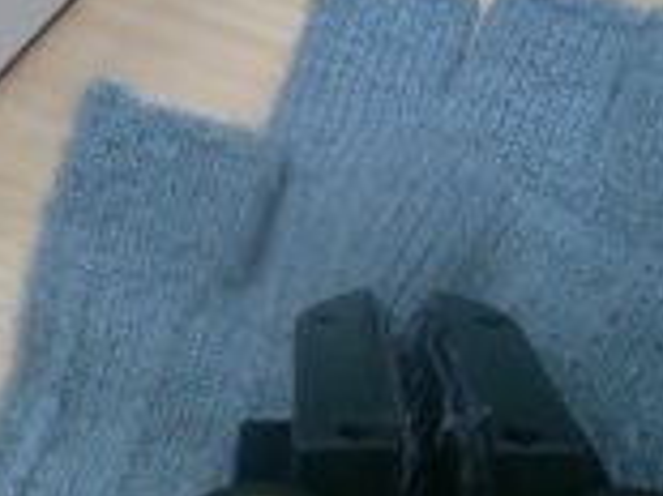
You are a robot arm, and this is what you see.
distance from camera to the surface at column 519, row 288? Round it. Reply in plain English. The range from the camera to the surface at column 519, row 288 is 0.11 metres.
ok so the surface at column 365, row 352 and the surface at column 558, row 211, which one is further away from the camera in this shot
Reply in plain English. As for the surface at column 365, row 352 and the surface at column 558, row 211, the farther away is the surface at column 558, row 211.
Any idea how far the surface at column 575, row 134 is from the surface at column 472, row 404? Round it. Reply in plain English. The distance of the surface at column 575, row 134 from the surface at column 472, row 404 is about 0.05 metres.
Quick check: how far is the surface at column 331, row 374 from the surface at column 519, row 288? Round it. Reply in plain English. The real-world distance between the surface at column 331, row 374 and the surface at column 519, row 288 is approximately 0.04 metres.
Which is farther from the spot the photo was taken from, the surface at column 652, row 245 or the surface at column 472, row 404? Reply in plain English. Ranking the surface at column 652, row 245 and the surface at column 472, row 404 by depth, the farther comes out as the surface at column 652, row 245.
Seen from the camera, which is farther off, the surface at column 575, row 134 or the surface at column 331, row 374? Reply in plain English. When the surface at column 575, row 134 and the surface at column 331, row 374 are compared by camera distance, the farther is the surface at column 575, row 134.
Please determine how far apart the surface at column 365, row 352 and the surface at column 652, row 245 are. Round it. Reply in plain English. A straight line from the surface at column 365, row 352 to the surface at column 652, row 245 would be 0.04 metres long.
